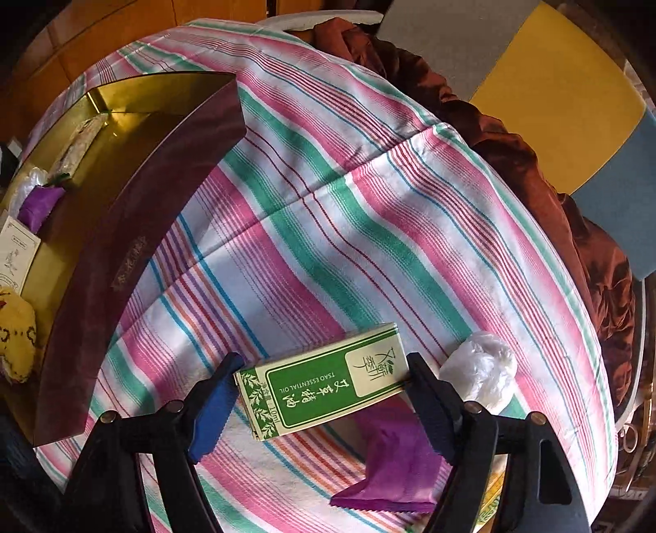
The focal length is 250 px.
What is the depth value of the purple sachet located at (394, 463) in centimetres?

9.0 centimeters

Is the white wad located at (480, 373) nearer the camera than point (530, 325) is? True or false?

true

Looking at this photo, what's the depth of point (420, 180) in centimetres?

17.3 centimeters

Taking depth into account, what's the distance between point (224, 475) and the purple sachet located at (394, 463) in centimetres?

9.1 centimeters

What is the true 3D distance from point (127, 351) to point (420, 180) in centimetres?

23.5 centimeters

